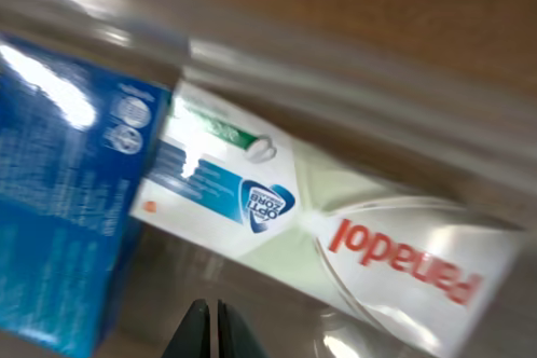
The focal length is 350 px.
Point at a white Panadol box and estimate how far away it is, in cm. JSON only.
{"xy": [403, 259], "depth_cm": 10.9}
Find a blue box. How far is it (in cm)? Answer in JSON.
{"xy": [46, 123], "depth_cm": 11.8}
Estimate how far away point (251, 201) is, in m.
0.113
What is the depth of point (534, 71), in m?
0.126
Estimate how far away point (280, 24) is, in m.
0.138
